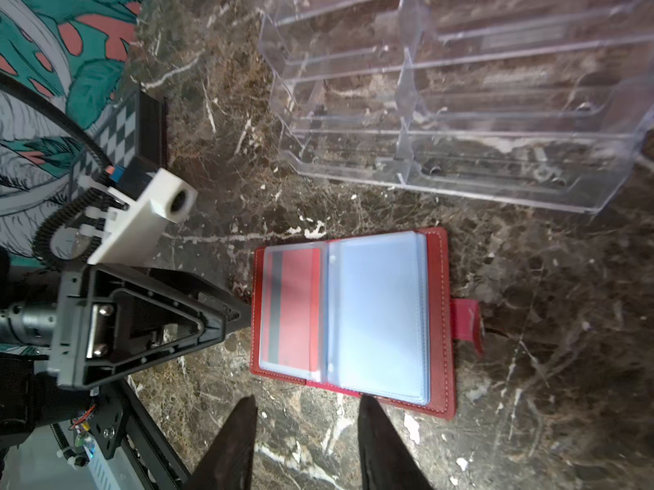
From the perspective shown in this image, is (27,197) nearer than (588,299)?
No

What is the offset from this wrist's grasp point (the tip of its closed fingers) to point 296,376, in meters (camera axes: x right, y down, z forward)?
(-0.015, 0.040, 0.113)

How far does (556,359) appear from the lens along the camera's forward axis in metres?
0.146

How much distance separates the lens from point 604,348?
0.139 m

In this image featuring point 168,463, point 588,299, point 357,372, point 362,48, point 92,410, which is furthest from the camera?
point 92,410

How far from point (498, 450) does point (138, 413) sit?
0.371 m

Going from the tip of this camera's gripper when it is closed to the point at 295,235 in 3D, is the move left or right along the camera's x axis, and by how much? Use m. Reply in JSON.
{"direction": "left", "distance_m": 0.020}

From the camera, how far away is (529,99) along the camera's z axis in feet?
0.566

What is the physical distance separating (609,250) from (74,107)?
766mm

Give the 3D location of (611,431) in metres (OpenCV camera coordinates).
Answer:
(0.128, 0.079, 0.133)

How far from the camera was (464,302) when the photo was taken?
169 mm

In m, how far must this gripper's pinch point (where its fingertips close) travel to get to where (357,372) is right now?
0.101

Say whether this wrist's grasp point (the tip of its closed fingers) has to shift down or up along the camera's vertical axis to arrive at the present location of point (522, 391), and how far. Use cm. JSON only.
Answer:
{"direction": "down", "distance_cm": 1.8}

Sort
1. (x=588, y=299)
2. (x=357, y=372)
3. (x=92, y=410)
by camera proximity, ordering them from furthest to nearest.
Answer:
(x=92, y=410)
(x=357, y=372)
(x=588, y=299)

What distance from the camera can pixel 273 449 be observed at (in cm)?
21.2

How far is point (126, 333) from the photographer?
6.31 inches

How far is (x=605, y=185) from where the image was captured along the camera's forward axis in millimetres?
150

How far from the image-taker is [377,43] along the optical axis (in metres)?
0.231

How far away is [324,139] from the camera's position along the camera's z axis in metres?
0.242

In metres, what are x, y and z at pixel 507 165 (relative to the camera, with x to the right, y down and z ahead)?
(0.104, -0.043, 0.171)

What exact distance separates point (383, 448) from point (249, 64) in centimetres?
35.8

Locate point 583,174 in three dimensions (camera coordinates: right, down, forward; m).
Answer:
(0.131, -0.034, 0.154)

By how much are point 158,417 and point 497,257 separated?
1.190ft

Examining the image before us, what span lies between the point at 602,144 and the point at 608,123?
1.0 centimetres

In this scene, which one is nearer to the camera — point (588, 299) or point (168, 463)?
point (588, 299)

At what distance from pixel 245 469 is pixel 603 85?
230mm
